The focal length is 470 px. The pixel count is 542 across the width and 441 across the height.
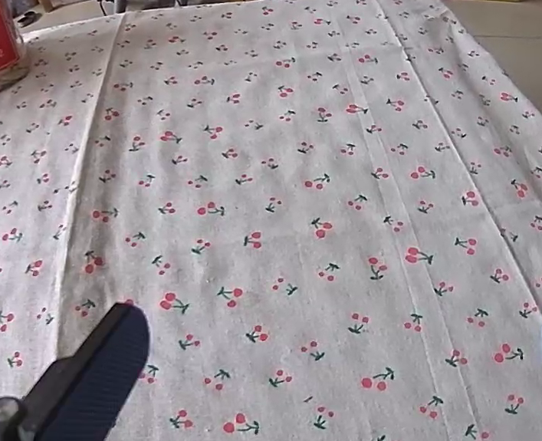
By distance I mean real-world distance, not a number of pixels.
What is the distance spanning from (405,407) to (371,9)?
42.8cm

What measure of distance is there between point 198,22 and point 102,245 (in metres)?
0.291

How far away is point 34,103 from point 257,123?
227 millimetres

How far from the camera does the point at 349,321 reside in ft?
0.891

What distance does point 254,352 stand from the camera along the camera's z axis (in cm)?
26.4

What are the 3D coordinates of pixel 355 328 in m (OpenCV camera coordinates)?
(0.048, 0.064, 0.268)

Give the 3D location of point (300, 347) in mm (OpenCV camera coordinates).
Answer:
(16, 72, 264)

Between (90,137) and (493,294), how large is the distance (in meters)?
0.330

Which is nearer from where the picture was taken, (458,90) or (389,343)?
(389,343)

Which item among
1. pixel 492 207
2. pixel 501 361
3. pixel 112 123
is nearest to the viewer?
pixel 501 361

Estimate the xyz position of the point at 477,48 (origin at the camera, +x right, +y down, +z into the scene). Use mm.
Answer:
(221, -186, 453)

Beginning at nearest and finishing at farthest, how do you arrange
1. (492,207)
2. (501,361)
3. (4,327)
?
(501,361) < (4,327) < (492,207)

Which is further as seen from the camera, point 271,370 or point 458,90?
point 458,90

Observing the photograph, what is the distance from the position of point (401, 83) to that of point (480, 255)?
0.624 ft

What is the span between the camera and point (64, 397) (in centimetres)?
7.9

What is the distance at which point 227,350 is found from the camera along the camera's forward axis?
26.5 centimetres

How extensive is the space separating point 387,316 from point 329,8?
1.224ft

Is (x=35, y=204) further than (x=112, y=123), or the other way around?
(x=112, y=123)

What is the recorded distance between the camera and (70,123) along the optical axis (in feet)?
1.266

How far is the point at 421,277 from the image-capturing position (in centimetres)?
28.6

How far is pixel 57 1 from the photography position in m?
1.208

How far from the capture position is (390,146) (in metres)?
0.358

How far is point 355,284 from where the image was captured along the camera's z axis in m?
0.287
